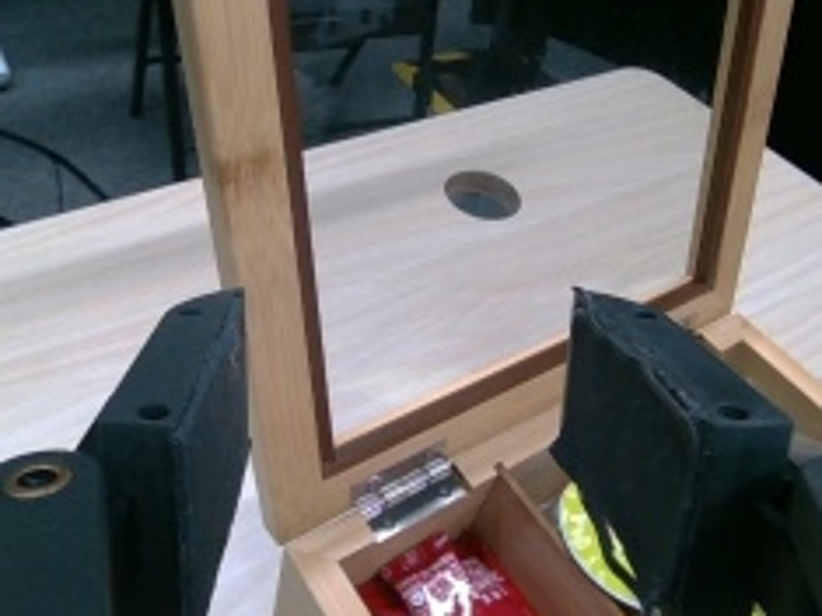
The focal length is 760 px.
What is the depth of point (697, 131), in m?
0.288
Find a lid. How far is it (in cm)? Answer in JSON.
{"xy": [411, 236], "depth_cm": 22.8}
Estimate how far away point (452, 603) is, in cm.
24.9
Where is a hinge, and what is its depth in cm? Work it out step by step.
Location: (414, 484)
Endpoints: (394, 467), (421, 517)
Size in pixels = √((421 - 394)² + (517 - 467)²) = 57 px
Actual size ≈ 1.8 cm
Distance = focal length · actual size / size in pixels = 760 · 1.8 / 57 = 24.0 cm
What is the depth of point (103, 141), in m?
1.501
